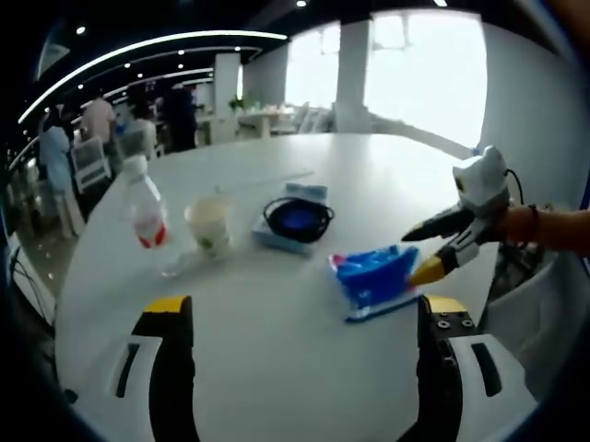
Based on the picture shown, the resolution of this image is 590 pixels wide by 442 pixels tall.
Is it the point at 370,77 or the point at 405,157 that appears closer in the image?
the point at 405,157

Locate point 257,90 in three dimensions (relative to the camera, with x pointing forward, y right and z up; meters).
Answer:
(4.794, -1.329, 3.682)

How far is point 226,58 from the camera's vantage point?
3.868m

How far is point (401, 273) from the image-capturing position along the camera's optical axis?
0.233 metres

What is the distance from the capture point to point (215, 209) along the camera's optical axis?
0.271 m

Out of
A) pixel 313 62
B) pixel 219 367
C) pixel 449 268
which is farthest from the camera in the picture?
pixel 313 62

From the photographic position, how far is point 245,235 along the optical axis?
33.0cm

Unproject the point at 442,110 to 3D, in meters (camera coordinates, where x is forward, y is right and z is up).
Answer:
(1.579, 1.599, 1.220)

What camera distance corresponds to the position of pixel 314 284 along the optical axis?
0.252m

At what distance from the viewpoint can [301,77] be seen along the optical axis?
3358mm

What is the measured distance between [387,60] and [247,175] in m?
2.730

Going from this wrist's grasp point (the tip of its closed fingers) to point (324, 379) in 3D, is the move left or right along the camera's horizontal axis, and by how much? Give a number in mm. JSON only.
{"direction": "right", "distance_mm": 24}

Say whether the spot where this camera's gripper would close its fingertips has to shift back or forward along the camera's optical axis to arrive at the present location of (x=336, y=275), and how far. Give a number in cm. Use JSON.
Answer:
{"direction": "forward", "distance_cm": 10.5}

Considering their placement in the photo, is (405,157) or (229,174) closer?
(229,174)

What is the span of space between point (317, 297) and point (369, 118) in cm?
178.9

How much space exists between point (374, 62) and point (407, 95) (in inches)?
29.15

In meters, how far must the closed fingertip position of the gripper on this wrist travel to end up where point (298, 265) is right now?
0.157

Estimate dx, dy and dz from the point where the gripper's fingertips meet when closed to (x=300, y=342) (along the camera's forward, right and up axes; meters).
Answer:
(0.057, 0.000, -0.086)

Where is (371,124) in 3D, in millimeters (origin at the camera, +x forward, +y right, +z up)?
(1595, 629, 845)

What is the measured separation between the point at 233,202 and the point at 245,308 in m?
0.269

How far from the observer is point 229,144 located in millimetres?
921

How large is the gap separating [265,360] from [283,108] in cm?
377.1

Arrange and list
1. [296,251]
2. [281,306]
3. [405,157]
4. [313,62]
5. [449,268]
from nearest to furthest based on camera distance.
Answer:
[449,268], [281,306], [296,251], [405,157], [313,62]

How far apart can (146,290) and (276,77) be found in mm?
5222

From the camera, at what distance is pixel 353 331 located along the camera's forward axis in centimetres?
19.2

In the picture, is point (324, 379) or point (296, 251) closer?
point (324, 379)

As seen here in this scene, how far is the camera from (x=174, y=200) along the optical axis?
0.416m
